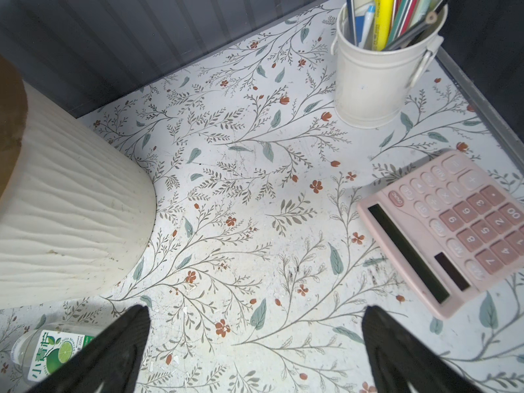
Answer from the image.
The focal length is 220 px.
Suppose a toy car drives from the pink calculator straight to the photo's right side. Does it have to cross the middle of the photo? no
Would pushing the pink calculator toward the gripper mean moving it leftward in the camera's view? yes
